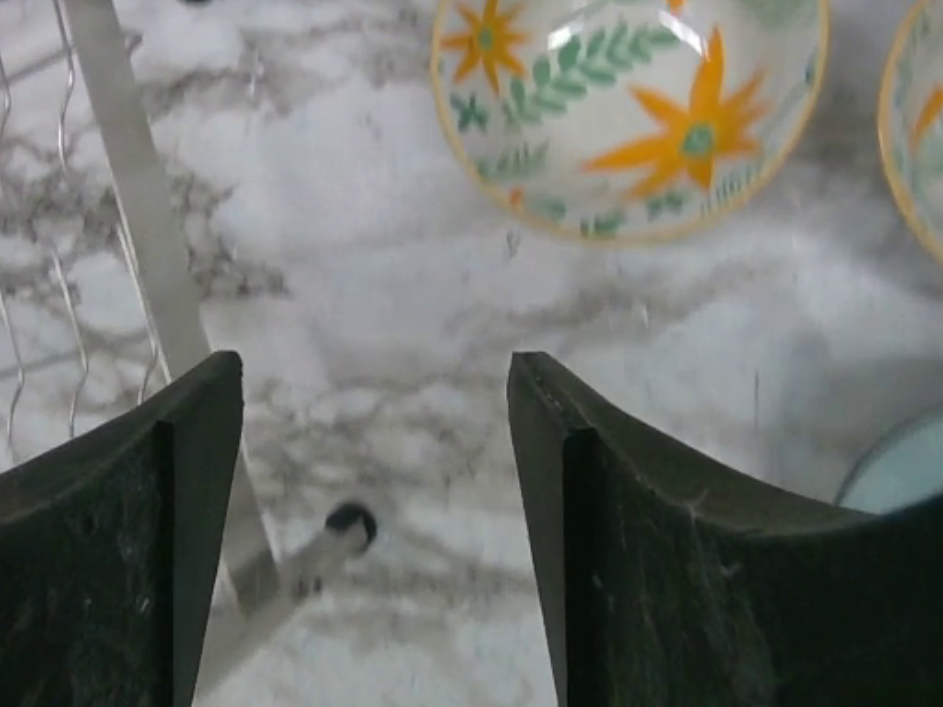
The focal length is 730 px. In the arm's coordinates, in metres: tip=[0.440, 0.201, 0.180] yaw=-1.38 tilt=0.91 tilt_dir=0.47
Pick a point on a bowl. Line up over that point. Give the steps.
Bowl: at (632, 23)
Where the gripper would land: (518, 311)
Offset right in the picture ≈ 0.047 m
Offset up in the picture ≈ 0.109 m
Picture right, in the arm's axes = (cos(yaw), sin(yaw)) = (cos(-1.38), sin(-1.38)) = (0.190, -0.982)
Picture up, in the arm's axes = (-sin(yaw), cos(yaw)) = (0.982, 0.190)
Move = offset right × picture right + offset up × picture up = 0.047 × (0.190, -0.982) + 0.109 × (0.982, 0.190) = (0.116, -0.025) m
Target = tip + move = (0.440, 0.201) + (0.116, -0.025) = (0.556, 0.176) m
Length of the move = √(0.116² + (-0.025)²) = 0.119 m
Lined up before moving (within 0.02 m)? 0.119 ≥ 0.02, so no
